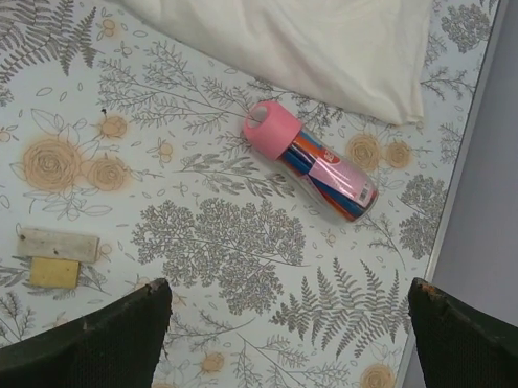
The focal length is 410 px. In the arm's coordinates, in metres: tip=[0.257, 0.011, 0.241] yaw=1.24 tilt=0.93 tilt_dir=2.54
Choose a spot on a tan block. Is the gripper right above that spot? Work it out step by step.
Tan block: at (51, 273)
Going straight down, the gripper lands at: (204, 257)
Error right in the image ≈ -0.118 m
Error up in the image ≈ -0.010 m
Image right, in the arm's axes = (cos(yaw), sin(yaw)) = (cos(1.24), sin(1.24)) = (0.325, 0.946)
Image up, in the arm's axes = (-sin(yaw), cos(yaw)) = (-0.946, 0.325)
Move = error right × image right + error up × image up = -0.118 × (0.325, 0.946) + (-0.010) × (-0.946, 0.325) = (-0.029, -0.115) m
Target = tip + move = (0.257, 0.011) + (-0.029, -0.115) = (0.228, -0.104) m
Distance to move = √((-0.029)² + (-0.115)²) = 0.119 m
Lined up (within 0.02 m)? 0.119 ≥ 0.02, so no
